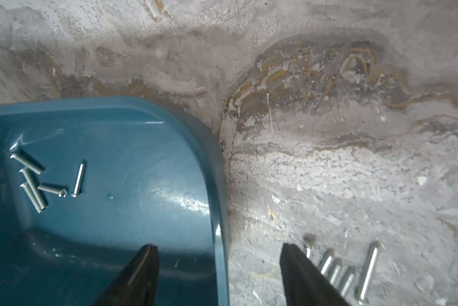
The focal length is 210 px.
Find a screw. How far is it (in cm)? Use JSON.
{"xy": [361, 298], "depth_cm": 16.0}
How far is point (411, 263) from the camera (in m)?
0.150
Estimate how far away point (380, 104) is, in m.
0.138
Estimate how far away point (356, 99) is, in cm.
14.1
